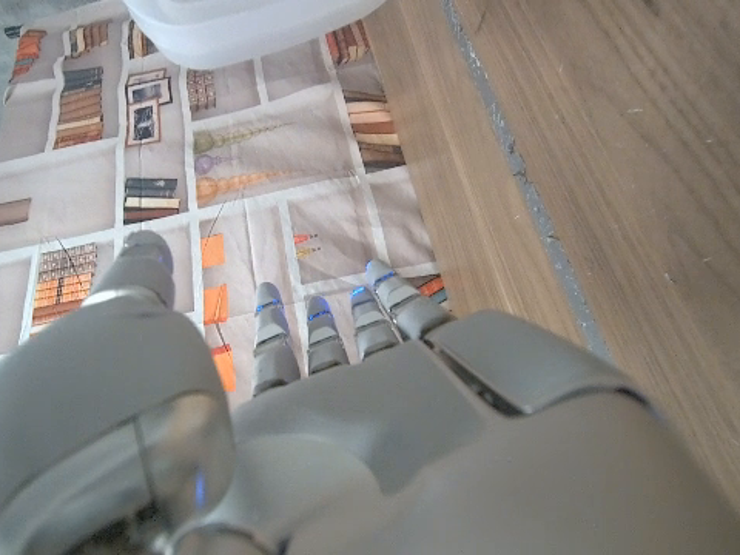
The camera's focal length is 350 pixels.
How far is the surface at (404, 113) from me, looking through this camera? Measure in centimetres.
59.9 centimetres.
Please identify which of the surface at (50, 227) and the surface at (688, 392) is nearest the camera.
The surface at (688, 392).
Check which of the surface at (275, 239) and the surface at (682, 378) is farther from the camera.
The surface at (275, 239).
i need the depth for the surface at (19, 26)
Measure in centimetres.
78.0 centimetres.
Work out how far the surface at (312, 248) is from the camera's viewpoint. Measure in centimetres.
57.0 centimetres.
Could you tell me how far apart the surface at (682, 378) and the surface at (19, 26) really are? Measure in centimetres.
138.8 centimetres.
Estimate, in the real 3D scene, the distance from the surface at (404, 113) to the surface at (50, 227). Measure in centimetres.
66.7 centimetres.
